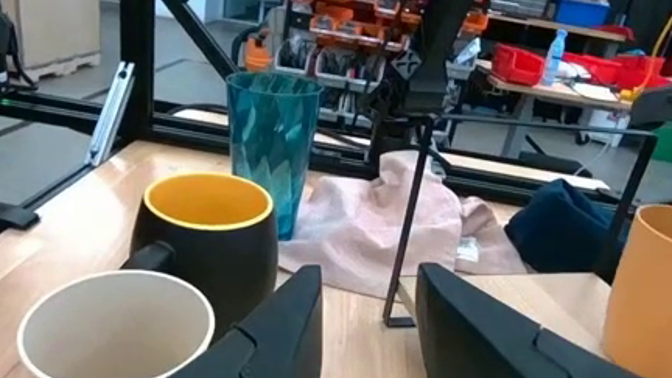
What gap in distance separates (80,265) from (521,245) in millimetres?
442

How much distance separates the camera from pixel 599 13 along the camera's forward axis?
11.833 ft

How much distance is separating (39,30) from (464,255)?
3774 mm

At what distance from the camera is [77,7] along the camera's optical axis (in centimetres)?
361.4

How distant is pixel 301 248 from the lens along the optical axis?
47.3 cm

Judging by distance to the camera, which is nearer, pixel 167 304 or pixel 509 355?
pixel 509 355

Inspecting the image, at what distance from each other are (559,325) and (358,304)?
158 millimetres

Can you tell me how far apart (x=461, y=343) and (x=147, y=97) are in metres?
0.684

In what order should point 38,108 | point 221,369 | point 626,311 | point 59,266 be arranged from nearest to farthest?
point 221,369
point 626,311
point 59,266
point 38,108

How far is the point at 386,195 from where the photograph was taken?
0.605 metres

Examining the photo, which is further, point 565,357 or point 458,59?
point 458,59

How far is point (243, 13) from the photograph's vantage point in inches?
207.13

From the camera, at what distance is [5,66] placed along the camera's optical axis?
2.342 feet

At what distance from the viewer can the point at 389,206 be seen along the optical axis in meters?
0.592

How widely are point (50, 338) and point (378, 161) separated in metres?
0.521

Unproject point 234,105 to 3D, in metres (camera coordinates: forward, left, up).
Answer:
(0.442, 0.090, 0.074)

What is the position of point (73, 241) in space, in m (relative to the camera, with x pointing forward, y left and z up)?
(0.450, 0.240, -0.048)

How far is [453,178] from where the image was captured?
710 mm

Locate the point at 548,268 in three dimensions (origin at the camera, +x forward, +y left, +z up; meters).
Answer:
(0.522, -0.218, -0.082)

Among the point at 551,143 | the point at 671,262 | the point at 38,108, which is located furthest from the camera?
the point at 551,143

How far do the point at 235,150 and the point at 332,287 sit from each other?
153 millimetres

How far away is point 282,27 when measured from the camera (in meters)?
2.297
